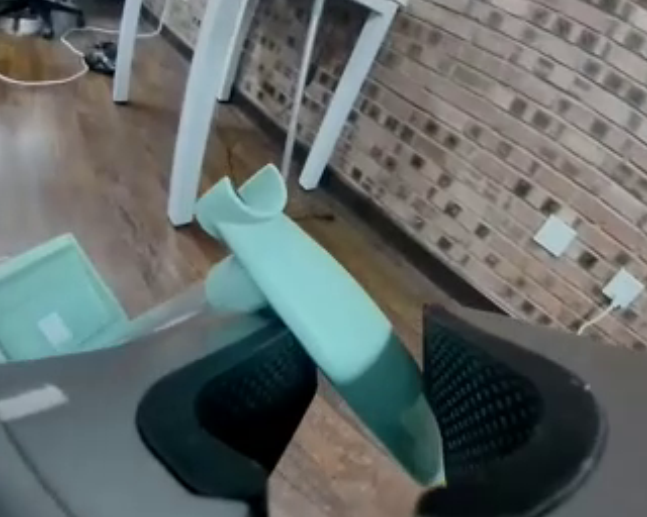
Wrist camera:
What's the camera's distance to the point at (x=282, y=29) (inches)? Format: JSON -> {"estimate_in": 40.4}
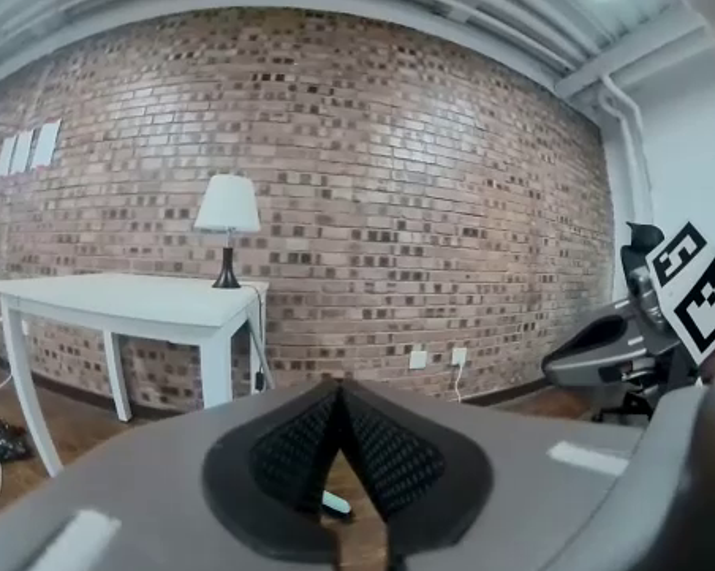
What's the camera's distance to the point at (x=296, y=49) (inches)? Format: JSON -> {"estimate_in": 34.5}
